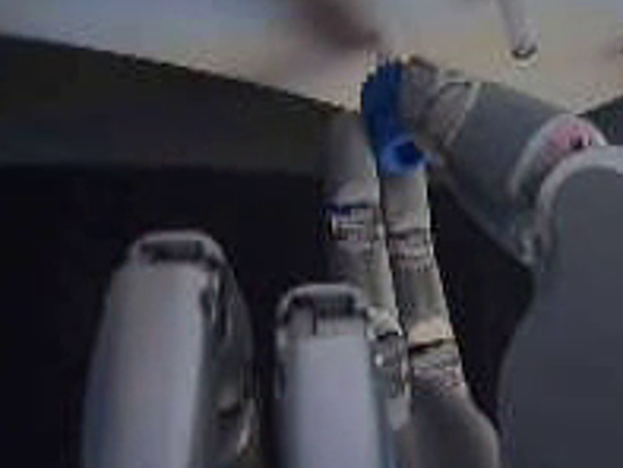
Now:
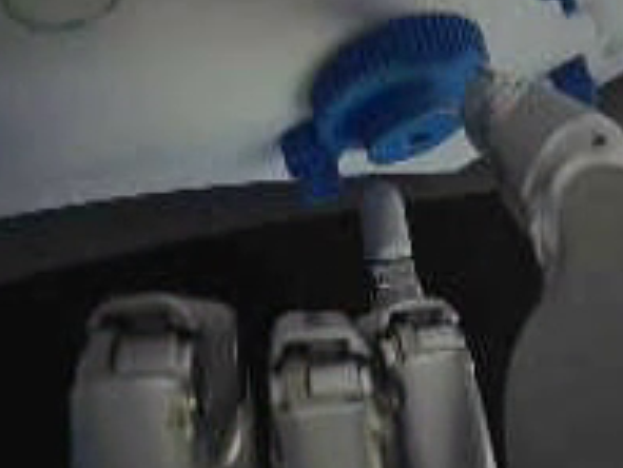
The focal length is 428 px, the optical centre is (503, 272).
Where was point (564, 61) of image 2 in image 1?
out of view
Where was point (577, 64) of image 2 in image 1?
out of view
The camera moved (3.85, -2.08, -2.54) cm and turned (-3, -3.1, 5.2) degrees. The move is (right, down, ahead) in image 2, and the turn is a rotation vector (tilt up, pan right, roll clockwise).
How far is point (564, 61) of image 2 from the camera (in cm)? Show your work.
Same point in image 1: out of view, so can't triangulate
Estimated depth ≈ 19.2 cm
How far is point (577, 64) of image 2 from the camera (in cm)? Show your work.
Same point in image 1: out of view, so can't triangulate
Estimated depth ≈ 19.1 cm
